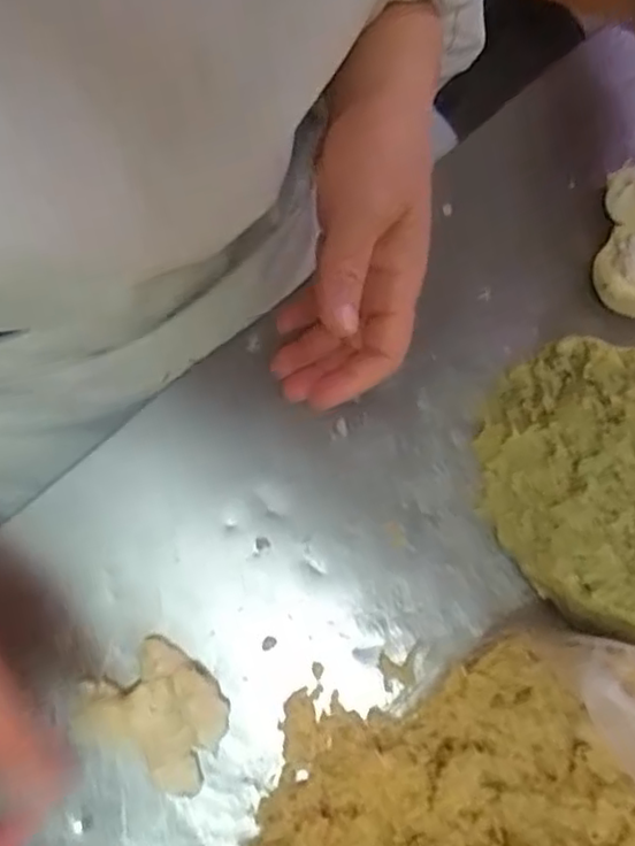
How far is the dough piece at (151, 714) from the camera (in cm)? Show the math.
Endpoints: (78, 694), (202, 778)
Actual span ≈ 7.7 cm
Span in pixels = √((202 - 78)² + (778 - 694)²) = 150 px
Focal length ≈ 730 px
Depth = focal length × actual span / span in pixels = 730 × 7.7 / 150 = 37.5 cm
